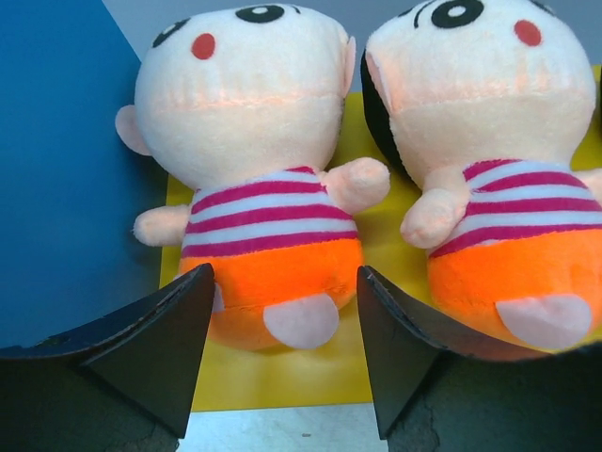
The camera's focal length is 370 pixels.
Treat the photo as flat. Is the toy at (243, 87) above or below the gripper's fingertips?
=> above
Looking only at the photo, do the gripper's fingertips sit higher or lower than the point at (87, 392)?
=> higher
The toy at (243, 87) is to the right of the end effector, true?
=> no
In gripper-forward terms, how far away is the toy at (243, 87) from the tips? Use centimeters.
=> 6.1 cm
